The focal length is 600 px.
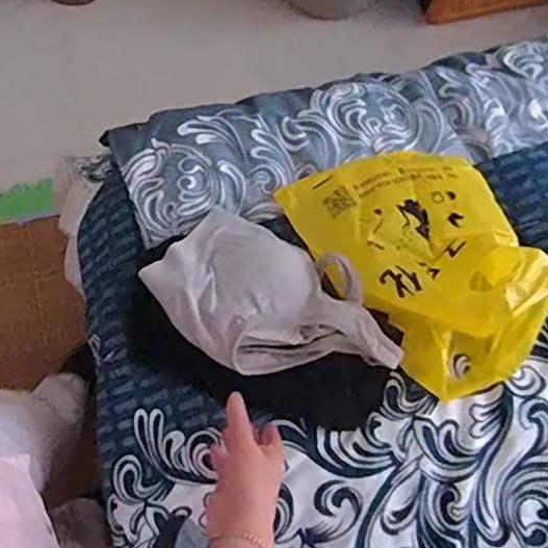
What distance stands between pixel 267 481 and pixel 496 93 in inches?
24.37

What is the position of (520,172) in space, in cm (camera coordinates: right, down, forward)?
(30.7, -13.0, 78.9)

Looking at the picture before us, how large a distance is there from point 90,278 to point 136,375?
155mm

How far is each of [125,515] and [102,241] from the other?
326 mm

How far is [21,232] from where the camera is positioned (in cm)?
128.0

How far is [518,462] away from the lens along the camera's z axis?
0.703 meters

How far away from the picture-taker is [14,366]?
1.206 metres

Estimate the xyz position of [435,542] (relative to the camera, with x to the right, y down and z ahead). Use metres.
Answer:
(0.162, 0.273, 0.670)

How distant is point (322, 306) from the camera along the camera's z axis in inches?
25.39

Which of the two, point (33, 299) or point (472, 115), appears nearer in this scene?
point (472, 115)

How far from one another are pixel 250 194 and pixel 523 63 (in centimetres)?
46.3

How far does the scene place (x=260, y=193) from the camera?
2.441ft

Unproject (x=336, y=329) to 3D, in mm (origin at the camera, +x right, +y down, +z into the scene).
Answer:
(63, 56, 647)

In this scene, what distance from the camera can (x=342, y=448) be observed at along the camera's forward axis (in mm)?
682

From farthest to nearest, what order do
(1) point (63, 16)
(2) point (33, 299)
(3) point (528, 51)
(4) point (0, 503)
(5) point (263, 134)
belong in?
(1) point (63, 16) > (2) point (33, 299) > (3) point (528, 51) > (5) point (263, 134) > (4) point (0, 503)

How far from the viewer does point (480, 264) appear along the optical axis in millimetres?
631

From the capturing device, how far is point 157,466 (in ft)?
2.214

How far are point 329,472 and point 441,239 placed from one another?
278 millimetres

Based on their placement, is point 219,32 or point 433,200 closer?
point 433,200

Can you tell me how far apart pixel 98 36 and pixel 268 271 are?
49.84 inches

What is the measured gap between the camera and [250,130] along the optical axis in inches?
30.23

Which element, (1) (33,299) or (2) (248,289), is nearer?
(2) (248,289)

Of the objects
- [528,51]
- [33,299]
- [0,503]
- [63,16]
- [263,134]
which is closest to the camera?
[0,503]
